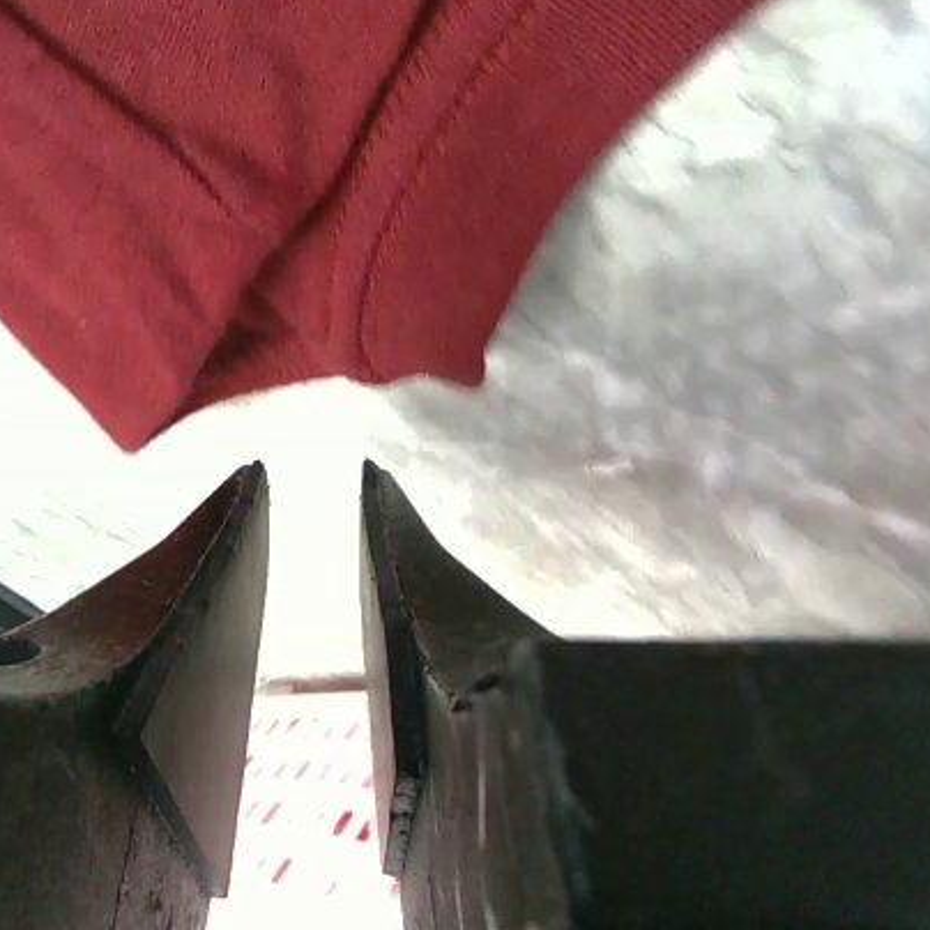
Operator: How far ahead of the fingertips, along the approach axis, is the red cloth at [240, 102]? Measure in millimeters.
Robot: 16 mm
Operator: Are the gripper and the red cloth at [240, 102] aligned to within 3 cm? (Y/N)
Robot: N
